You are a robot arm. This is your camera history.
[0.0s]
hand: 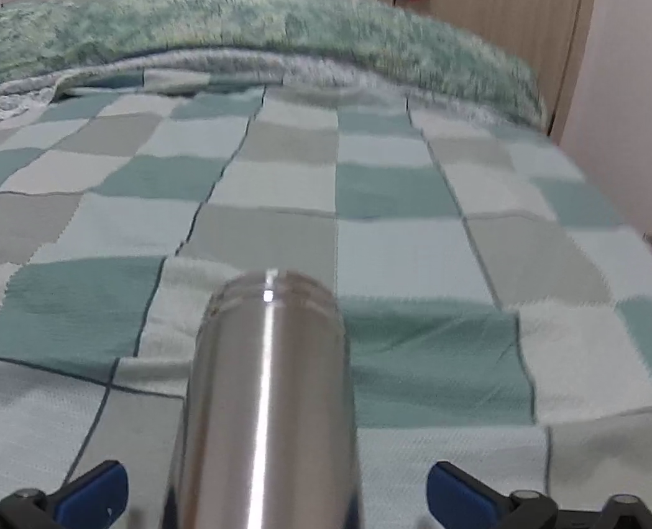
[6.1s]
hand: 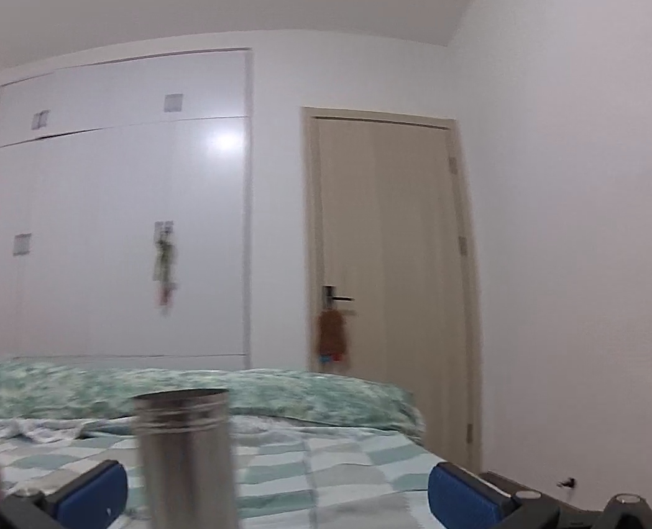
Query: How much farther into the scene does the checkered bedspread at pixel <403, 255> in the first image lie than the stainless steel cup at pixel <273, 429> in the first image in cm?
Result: Approx. 19.6 centimeters
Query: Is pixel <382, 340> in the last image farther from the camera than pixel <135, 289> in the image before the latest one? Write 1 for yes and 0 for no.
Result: 1
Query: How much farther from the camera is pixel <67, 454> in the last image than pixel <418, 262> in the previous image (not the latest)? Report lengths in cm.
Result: 39.5 centimeters
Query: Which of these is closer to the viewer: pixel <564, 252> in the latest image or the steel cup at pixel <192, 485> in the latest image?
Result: The steel cup at pixel <192, 485> in the latest image
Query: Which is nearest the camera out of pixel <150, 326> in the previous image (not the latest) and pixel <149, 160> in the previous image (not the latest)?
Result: Pixel <150, 326> in the previous image (not the latest)
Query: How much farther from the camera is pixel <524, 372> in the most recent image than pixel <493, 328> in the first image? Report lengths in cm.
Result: 172.3 centimeters
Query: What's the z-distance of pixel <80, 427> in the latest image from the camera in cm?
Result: Approx. 88.6 centimeters
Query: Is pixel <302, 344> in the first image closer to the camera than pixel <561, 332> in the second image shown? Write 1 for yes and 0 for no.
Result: 1
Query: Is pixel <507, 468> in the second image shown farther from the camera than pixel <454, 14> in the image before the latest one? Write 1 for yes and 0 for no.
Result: 1
